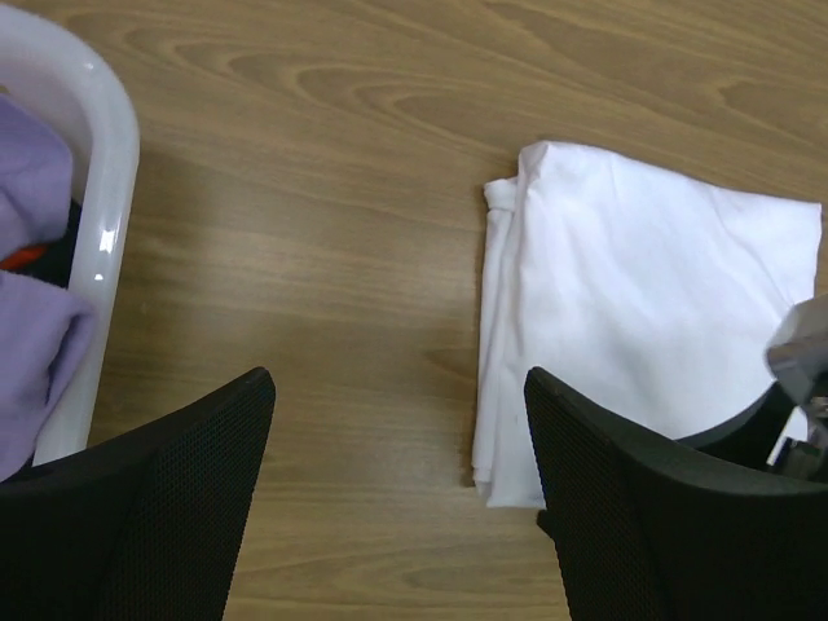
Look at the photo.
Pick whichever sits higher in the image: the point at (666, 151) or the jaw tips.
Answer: The point at (666, 151)
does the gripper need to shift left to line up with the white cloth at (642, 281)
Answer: No
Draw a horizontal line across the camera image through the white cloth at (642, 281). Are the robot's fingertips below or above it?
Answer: Below
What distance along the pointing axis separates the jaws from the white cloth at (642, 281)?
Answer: 14.2 cm
